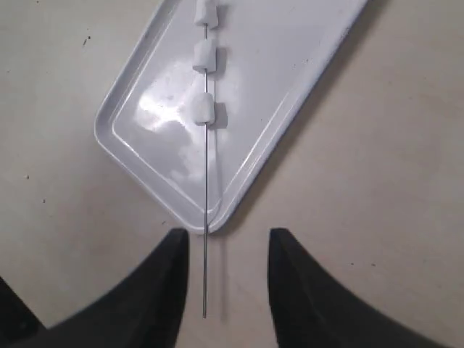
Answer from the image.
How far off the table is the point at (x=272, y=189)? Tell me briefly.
Its height is 0.0 cm.

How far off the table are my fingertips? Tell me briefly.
The tips are 15.1 cm up.

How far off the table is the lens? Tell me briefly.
The camera is at 25.8 cm.

